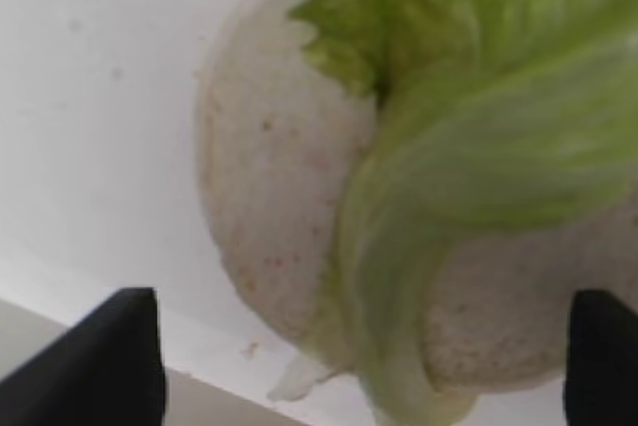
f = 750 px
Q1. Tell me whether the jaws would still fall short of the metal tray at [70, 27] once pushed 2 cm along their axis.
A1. yes

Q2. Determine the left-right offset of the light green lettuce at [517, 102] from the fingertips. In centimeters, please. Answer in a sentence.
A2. The lateral offset of the light green lettuce at [517, 102] from the gripper fingertips is 2.0 cm to the right.

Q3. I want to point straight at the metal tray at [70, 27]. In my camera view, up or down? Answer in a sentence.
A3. Seen from the hand camera, aiming at the metal tray at [70, 27] calls for a shift up.

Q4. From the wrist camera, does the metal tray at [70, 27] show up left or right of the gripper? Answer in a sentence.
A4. Aligning the TCP with the metal tray at [70, 27] requires a shift to the left.

